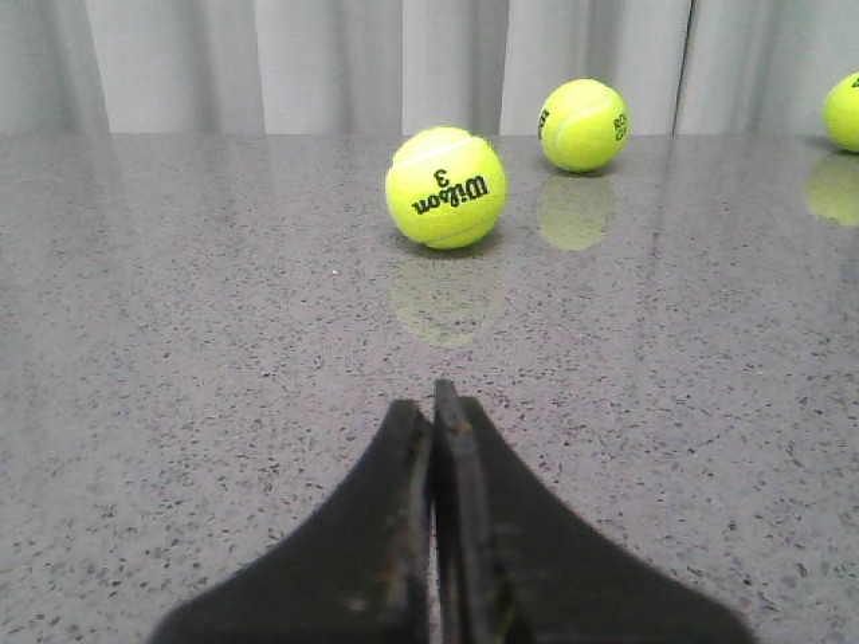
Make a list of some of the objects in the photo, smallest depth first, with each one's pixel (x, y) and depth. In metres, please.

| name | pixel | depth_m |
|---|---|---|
| yellow tennis ball | [446, 187] | 0.355 |
| yellow tennis ball | [584, 124] | 0.485 |

